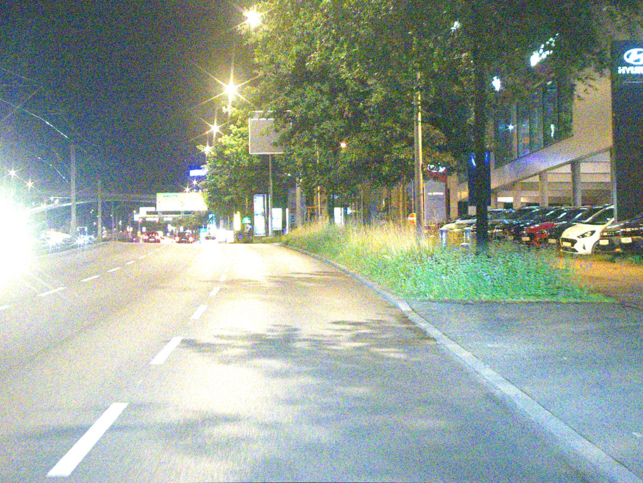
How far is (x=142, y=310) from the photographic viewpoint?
21.7m

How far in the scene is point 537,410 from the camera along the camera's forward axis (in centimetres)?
1079

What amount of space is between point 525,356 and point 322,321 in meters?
5.83

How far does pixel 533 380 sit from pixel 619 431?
2791mm

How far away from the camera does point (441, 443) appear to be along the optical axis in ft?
30.7

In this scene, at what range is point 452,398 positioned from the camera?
11.6 m

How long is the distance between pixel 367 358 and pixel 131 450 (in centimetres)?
622

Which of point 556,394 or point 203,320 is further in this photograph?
point 203,320

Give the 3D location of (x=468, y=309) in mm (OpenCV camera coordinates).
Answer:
(2225, 1020, 20834)

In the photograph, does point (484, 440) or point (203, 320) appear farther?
point (203, 320)

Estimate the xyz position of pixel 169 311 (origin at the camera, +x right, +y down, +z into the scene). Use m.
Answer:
(-2.39, 1.09, 21.63)

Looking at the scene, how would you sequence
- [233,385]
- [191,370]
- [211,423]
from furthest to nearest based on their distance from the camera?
[191,370], [233,385], [211,423]

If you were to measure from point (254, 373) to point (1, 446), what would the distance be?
439 cm

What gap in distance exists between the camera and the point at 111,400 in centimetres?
1140

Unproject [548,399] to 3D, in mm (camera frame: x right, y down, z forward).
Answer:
(1838, 1268, 11178)

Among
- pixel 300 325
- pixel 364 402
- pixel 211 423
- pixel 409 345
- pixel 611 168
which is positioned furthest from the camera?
pixel 611 168

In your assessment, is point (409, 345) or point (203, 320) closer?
point (409, 345)

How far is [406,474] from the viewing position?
8.24 meters

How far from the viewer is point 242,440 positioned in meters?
9.44

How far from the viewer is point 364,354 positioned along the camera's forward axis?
15106mm

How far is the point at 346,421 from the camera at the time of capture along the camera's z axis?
10.2 m

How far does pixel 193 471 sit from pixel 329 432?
1744 mm

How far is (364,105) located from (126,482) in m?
38.2
